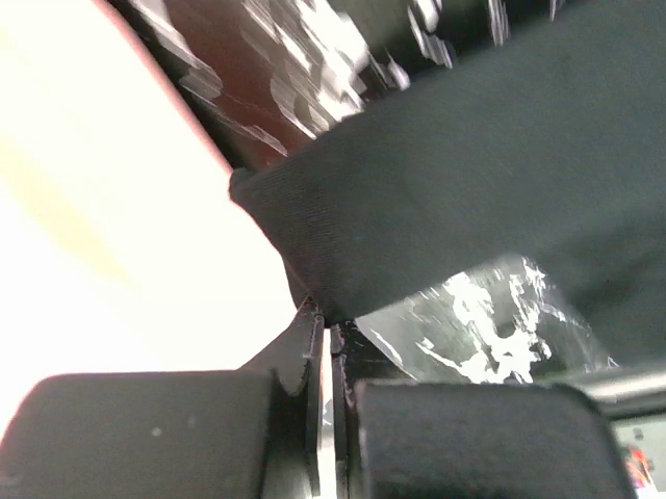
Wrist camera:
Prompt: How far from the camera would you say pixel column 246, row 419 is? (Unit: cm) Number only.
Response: 3.1

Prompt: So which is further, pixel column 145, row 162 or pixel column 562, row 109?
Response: pixel column 145, row 162

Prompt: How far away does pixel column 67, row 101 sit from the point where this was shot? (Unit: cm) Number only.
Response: 27.1

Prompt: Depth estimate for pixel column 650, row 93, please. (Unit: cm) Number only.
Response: 19.6

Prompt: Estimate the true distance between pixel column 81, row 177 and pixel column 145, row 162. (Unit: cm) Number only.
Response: 5.8

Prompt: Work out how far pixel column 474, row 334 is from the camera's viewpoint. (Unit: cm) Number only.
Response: 32.1

